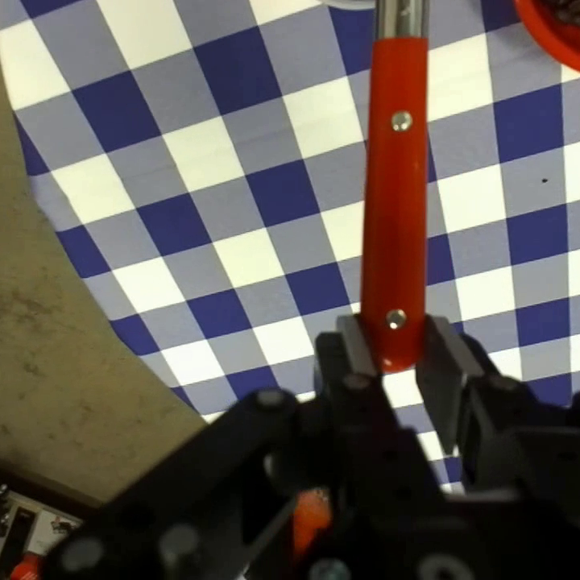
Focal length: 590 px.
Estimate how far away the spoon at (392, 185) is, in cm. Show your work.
True span ~ 1.5 cm
Edge pixels: (365, 185), (426, 187)
Apparent span = sqrt((426 - 365)**2 + (187 - 185)**2) = 61 px
Distance from the camera = focal length * true span / apparent span = 590 * 1.5 / 61 = 14.5 cm
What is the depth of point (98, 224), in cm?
42.9
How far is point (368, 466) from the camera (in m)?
0.10
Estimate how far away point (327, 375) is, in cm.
13.8
